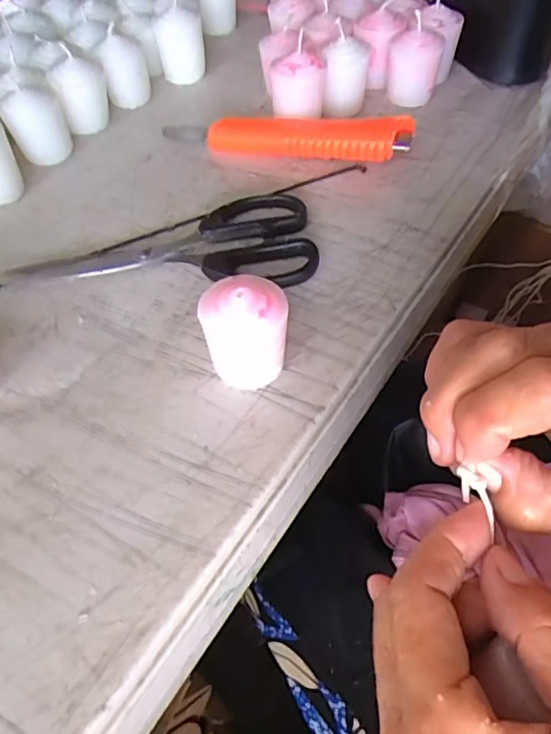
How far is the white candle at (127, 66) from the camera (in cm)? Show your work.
Opposite edges: (112, 21), (135, 108)
Physical size ≈ 6.9 cm
Apparent size = √((135 - 112)² + (108 - 21)²) = 90 px
Focal length ≈ 540 px
Distance from the camera = focal length · physical size / apparent size = 540 · 6.9 / 90 = 41.4 cm
